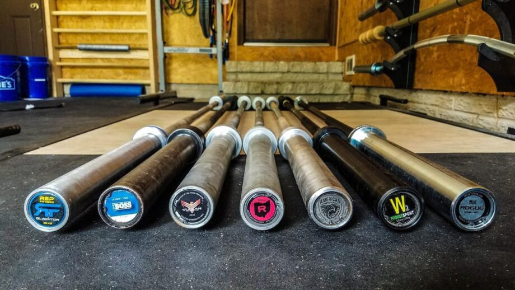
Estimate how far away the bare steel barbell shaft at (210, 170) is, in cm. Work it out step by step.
Edges: (247, 96), (181, 226)
Physical size ≈ 29.8 cm
Apparent size = √((247 - 181)² + (226 - 96)²) = 146 px
Focal length ≈ 330 px
Distance = focal length · physical size / apparent size = 330 · 29.8 / 146 = 67.4 cm
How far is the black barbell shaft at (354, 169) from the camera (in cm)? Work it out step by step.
Edges: (279, 103), (420, 220)
Physical size ≈ 37.9 cm
Apparent size = √((420 - 279)² + (220 - 103)²) = 183 px
Distance = focal length · physical size / apparent size = 330 · 37.9 / 183 = 68.3 cm
